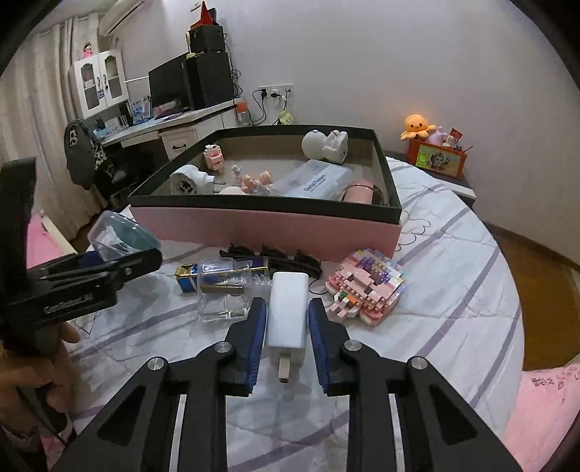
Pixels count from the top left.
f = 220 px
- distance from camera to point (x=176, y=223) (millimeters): 208
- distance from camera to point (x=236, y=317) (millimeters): 155
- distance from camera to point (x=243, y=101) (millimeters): 1271
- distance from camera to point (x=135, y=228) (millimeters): 145
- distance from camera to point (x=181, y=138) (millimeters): 1055
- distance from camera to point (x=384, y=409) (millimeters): 47
